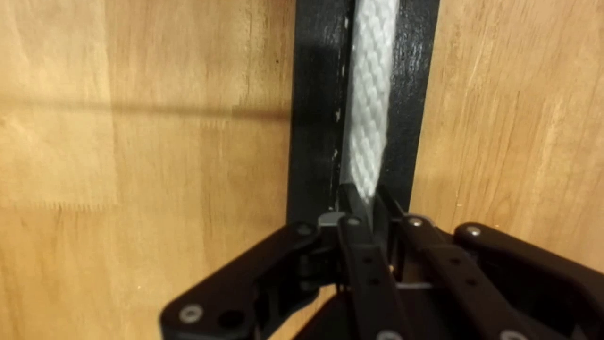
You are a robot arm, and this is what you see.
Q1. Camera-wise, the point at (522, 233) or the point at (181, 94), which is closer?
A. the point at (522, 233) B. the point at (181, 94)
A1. B.

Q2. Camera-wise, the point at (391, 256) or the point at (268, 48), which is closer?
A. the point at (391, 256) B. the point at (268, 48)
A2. A.

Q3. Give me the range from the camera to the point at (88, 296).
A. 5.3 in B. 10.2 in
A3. B.

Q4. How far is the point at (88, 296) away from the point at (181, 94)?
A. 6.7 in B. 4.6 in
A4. A.

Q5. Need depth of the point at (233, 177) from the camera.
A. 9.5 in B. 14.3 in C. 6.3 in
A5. A.

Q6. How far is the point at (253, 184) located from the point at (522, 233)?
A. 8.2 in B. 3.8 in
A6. A.

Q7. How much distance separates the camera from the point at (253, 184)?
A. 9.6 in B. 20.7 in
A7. A.

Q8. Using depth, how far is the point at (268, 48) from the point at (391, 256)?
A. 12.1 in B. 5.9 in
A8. B.

